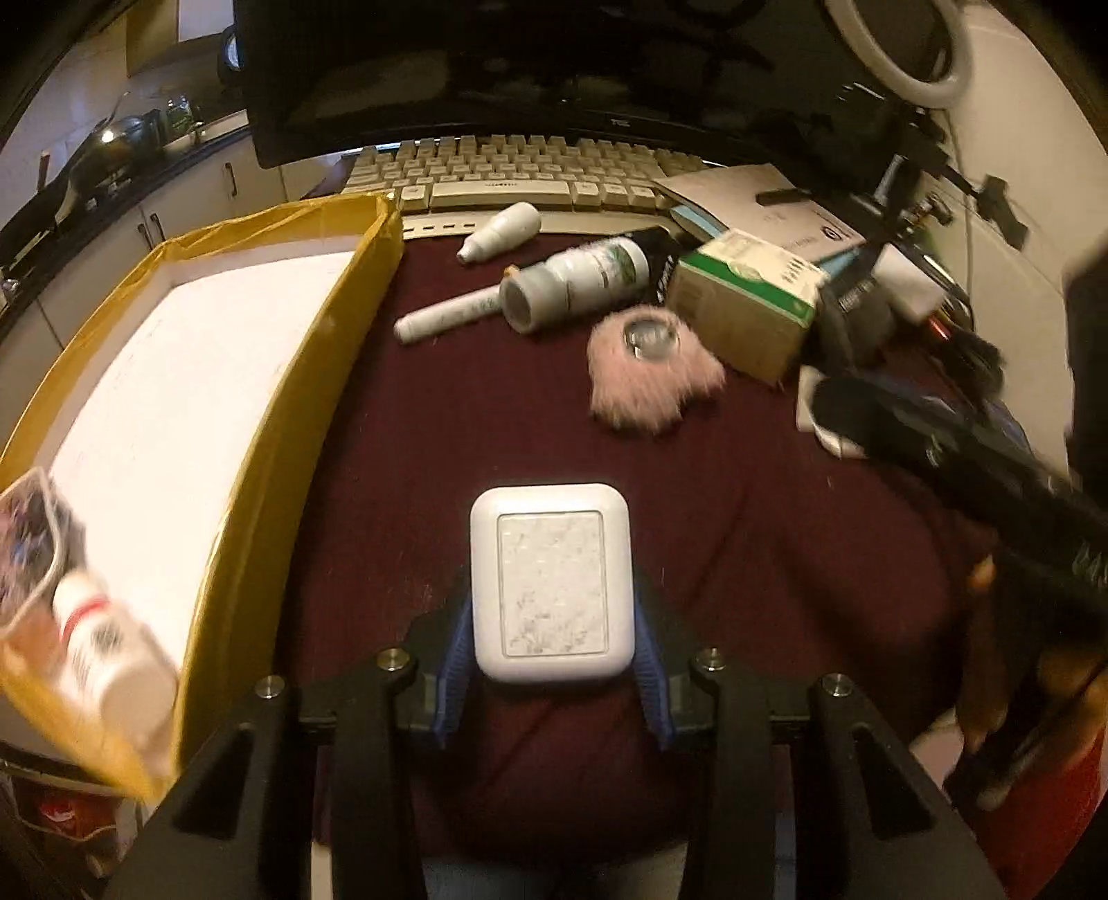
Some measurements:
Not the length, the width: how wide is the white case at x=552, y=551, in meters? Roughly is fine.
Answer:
Roughly 0.04m
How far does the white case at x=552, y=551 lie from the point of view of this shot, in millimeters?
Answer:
Roughly 101mm
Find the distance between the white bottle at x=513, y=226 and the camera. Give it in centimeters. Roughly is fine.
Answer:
Roughly 24cm
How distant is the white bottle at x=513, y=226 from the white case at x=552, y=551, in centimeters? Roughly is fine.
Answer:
Roughly 23cm
